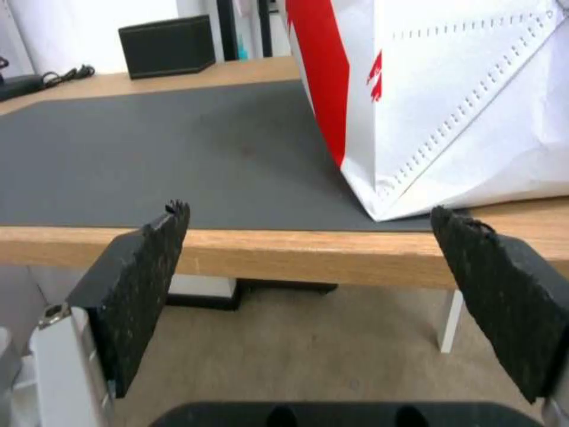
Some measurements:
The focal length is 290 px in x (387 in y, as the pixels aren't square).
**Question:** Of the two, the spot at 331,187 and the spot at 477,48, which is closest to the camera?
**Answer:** spot at 477,48

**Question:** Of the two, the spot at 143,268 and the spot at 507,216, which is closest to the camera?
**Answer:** spot at 143,268

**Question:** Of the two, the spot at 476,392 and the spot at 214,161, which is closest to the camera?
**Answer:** spot at 214,161

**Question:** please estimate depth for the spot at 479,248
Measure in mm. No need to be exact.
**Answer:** 96

